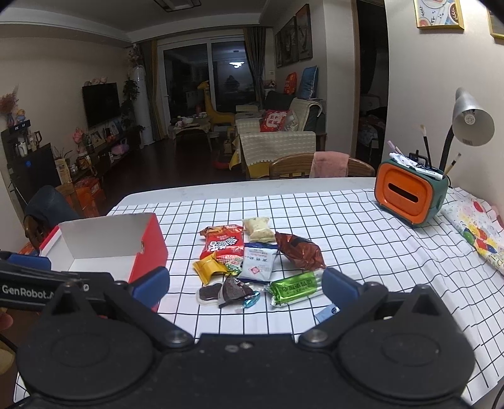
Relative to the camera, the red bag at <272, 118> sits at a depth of 102 inches.
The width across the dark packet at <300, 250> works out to 2 inches.
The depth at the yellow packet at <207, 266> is 17 inches.
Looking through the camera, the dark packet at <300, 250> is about 16 inches away.
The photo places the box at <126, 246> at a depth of 19 inches.
